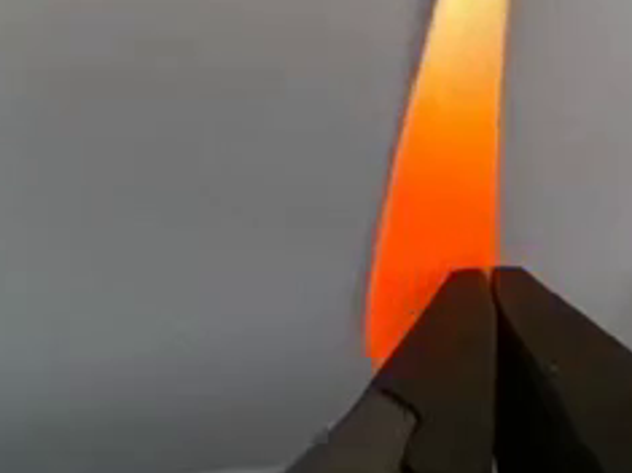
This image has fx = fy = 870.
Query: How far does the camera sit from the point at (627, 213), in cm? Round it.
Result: I'd estimate 13 cm.
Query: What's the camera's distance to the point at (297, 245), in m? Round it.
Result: Estimated at 0.12 m.
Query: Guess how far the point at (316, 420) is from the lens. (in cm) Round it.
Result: Depth: 12 cm.
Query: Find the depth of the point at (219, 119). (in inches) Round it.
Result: I'd estimate 4 in.
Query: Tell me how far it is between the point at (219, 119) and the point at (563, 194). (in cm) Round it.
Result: Estimated: 5 cm.
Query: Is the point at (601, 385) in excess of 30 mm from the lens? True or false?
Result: true
